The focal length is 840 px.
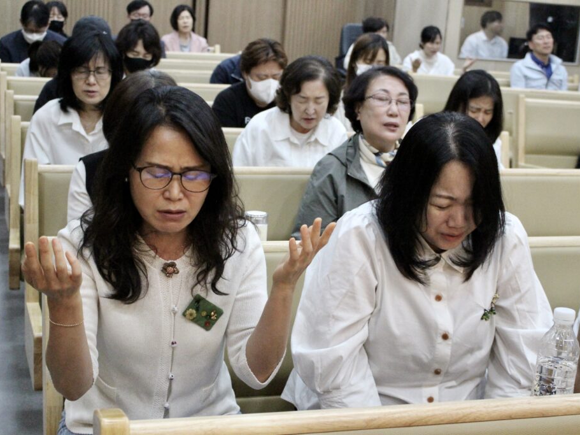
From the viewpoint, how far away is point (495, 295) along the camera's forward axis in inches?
77.3

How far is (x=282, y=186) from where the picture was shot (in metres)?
3.25

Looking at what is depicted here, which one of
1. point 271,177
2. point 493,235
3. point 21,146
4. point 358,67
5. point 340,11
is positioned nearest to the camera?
point 493,235

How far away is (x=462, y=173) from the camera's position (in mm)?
1829

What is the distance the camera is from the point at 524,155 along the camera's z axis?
5.39m

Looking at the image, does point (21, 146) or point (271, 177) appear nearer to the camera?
point (271, 177)

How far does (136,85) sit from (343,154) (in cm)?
81

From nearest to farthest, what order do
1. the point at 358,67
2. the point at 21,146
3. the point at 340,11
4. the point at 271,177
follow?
1. the point at 271,177
2. the point at 21,146
3. the point at 358,67
4. the point at 340,11

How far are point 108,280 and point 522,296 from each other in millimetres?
945

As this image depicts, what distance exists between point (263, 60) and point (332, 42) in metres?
7.05

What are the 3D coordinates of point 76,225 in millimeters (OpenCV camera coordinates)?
(-458, 18, 1812)

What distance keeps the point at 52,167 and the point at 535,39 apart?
6643 mm

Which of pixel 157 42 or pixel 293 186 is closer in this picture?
pixel 293 186

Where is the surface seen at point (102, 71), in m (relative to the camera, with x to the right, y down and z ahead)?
(-0.82, -0.64, 3.70)

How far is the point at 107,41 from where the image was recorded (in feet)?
12.4

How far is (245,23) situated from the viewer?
36.1ft

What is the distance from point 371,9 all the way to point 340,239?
32.5ft

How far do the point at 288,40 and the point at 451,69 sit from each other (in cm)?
280

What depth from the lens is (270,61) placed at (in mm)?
4494

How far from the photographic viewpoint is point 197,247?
71.3 inches

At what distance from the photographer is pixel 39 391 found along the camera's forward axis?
122 inches

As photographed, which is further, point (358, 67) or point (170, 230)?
point (358, 67)

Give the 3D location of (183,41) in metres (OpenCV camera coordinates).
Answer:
(-1.18, -1.94, 9.35)
